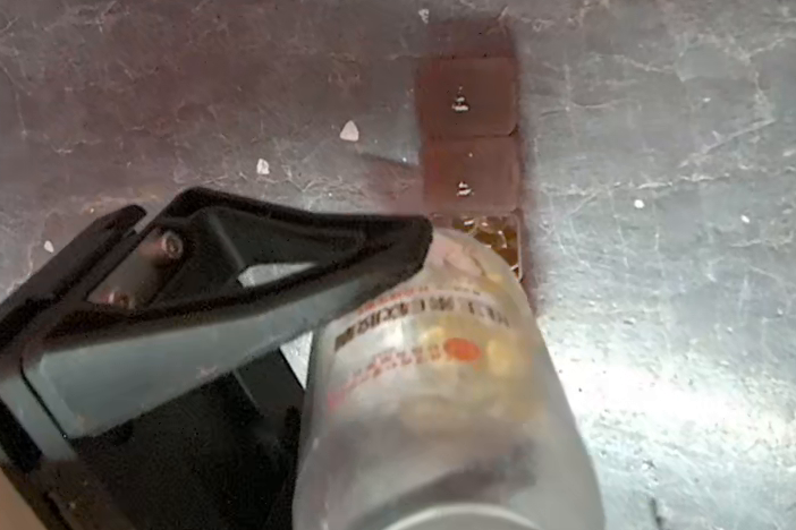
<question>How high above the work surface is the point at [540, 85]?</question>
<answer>Measured up from the work surface, the point at [540, 85] is at 0.0 centimeters.</answer>
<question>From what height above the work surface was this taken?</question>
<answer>The camera is 31.2 centimeters above the work surface.</answer>
